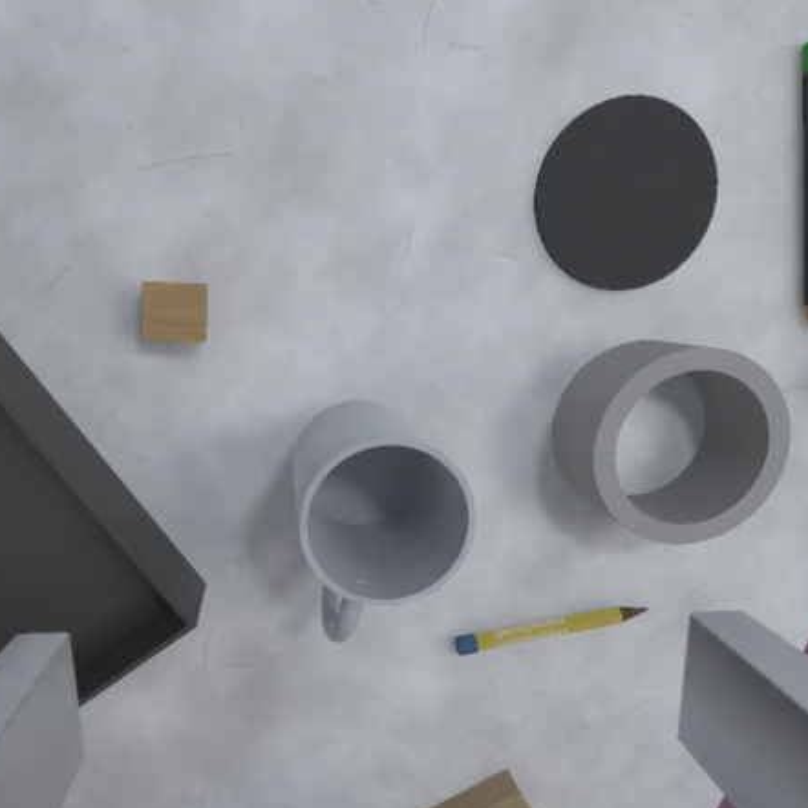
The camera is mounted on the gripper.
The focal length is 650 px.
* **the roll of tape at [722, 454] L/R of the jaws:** right
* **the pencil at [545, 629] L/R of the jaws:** right
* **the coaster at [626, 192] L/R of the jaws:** right
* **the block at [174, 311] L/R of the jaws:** left
